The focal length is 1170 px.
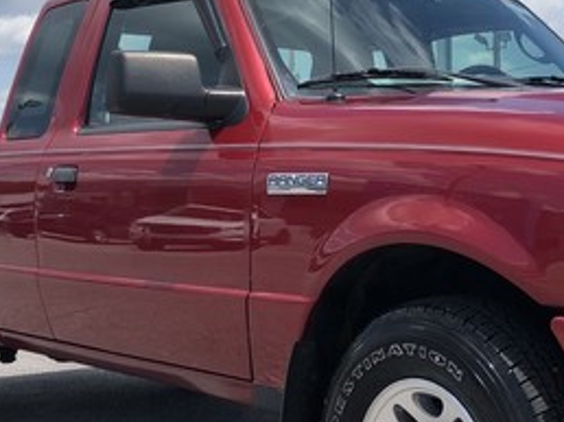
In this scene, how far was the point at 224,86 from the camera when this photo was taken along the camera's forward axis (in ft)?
12.2

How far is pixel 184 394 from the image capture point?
21.9 ft

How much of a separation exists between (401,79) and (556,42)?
1.22 meters

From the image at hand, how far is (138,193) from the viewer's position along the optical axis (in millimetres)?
4000

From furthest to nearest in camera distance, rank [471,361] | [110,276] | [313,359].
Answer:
1. [110,276]
2. [313,359]
3. [471,361]

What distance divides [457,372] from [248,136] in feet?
3.72

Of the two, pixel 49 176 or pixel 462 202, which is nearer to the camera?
pixel 462 202

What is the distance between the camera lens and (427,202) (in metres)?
2.93

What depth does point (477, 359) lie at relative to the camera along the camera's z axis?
9.04 ft

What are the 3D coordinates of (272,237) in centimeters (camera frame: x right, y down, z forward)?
(-3, 8, 344)

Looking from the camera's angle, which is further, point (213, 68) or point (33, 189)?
point (33, 189)

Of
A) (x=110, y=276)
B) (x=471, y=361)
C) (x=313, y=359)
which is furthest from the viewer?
(x=110, y=276)

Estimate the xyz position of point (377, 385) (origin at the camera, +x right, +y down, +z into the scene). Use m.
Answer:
(0.25, 0.46, 3.07)

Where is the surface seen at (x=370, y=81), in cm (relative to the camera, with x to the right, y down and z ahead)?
(28, -41, 368)

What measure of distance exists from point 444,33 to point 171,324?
139 cm

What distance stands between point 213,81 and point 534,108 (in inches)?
51.8

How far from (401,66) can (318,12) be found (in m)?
0.36

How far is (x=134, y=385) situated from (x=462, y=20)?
3639mm

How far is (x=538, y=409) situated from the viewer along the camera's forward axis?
104 inches

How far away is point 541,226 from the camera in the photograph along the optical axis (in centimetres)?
267

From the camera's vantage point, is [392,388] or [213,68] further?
[213,68]

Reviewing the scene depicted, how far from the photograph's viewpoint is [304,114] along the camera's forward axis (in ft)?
11.3

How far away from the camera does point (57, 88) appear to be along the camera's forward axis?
4.84 meters
